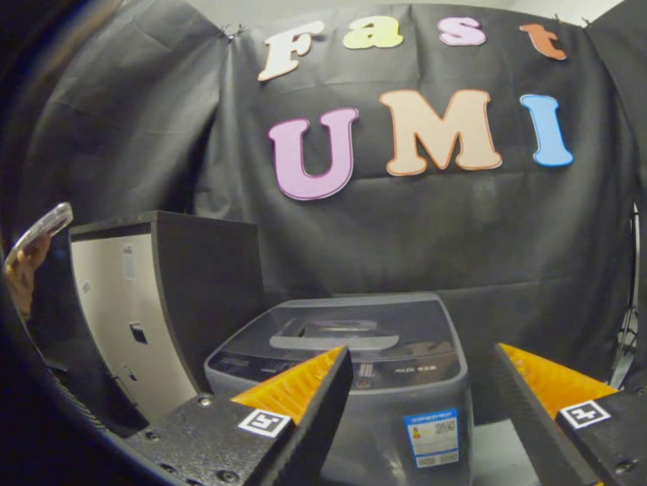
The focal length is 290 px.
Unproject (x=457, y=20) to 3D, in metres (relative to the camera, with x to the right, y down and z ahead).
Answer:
(0.329, -0.814, 0.565)

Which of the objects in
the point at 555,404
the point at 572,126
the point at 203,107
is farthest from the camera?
the point at 203,107

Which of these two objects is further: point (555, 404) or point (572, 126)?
point (572, 126)

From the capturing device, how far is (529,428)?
6.3 centimetres

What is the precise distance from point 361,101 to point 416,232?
411 millimetres

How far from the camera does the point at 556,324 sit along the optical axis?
0.531 metres

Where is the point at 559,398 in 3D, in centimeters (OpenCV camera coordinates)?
(8.2, 7.3, 6.6)

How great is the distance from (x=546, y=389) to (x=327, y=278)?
0.623m

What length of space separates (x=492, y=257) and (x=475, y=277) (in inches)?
2.69

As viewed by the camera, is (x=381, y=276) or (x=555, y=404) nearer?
(x=555, y=404)

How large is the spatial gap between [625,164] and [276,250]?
1.021m

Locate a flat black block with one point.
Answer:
(208, 440)

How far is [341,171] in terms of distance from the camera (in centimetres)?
67.2

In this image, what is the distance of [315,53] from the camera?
695 mm

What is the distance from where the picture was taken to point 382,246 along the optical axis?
0.654 meters

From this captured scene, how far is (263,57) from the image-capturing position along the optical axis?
0.738 meters

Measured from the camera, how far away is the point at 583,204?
1.589 ft

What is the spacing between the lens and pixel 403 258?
64.1 centimetres
